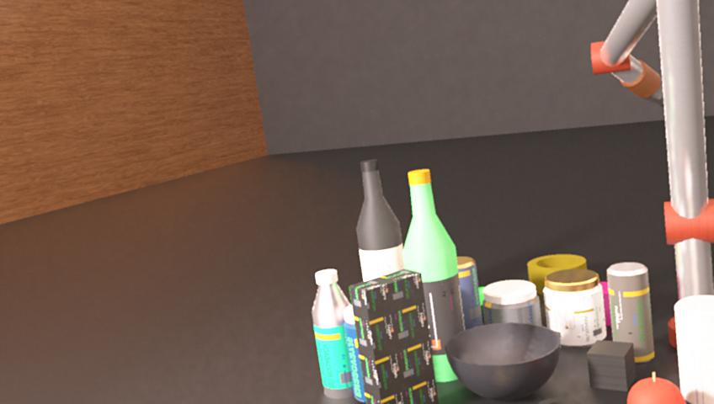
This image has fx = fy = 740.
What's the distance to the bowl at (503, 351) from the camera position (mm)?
1058 millimeters
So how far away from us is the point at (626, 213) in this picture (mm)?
1930 millimeters
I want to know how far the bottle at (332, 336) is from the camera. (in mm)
1034 millimeters
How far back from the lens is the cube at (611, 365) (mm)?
951 millimeters
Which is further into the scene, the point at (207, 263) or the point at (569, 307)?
the point at (207, 263)
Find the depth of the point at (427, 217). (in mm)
1039 millimeters
